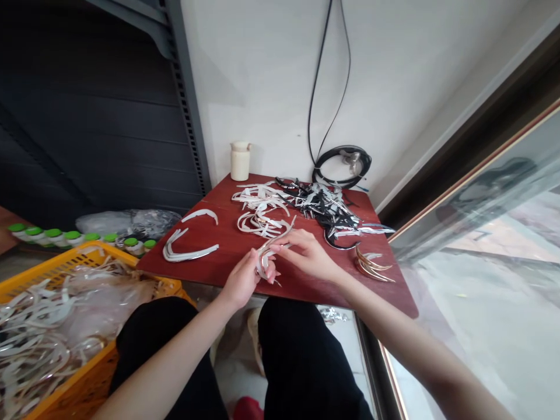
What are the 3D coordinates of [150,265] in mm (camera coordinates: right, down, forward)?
(-270, 154, 378)

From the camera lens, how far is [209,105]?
580 mm

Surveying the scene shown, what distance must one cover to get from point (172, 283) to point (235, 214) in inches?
13.89

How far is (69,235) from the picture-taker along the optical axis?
0.743 metres

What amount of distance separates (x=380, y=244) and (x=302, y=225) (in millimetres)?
225

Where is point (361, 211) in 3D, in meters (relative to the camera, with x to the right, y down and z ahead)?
(0.285, 0.009, 0.653)

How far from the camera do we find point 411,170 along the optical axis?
2.036 feet

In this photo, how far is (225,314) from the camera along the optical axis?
266mm

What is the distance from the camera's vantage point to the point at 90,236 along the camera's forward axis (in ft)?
2.403

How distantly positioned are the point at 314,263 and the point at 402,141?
2.072 ft

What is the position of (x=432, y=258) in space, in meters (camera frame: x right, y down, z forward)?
(1.047, 0.448, 1.284)

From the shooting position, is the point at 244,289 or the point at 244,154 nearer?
the point at 244,289

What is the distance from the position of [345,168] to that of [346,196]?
0.144 m

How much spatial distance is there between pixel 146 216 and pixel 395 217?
3.774 ft

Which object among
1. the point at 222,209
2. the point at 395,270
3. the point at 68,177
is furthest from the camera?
the point at 68,177

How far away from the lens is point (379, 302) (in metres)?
0.274

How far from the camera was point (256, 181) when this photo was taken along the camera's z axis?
0.733 metres

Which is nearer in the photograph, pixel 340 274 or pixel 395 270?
pixel 340 274

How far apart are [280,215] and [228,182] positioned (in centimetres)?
29.9

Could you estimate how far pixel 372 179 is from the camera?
0.742 meters

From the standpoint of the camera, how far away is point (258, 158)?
0.709m

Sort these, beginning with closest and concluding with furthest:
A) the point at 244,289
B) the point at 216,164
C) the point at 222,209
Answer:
1. the point at 244,289
2. the point at 222,209
3. the point at 216,164

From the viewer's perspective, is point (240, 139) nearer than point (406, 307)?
No
